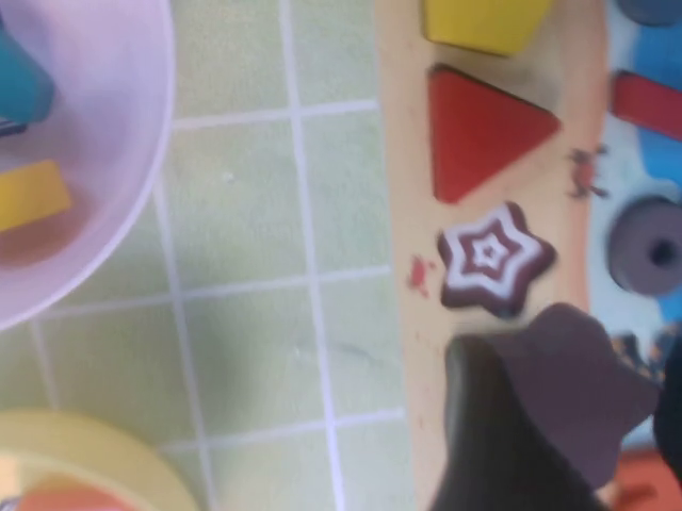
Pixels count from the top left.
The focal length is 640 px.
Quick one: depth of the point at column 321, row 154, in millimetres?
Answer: Its depth is about 183 mm.
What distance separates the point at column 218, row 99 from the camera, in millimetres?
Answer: Somewhere near 177 mm.
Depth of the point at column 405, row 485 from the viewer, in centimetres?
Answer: Maybe 21.1 cm.
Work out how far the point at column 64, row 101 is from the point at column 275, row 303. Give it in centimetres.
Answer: About 7.9 cm.
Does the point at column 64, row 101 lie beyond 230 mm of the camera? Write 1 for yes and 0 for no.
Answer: 0
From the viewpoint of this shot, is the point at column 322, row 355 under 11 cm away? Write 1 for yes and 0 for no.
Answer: 0
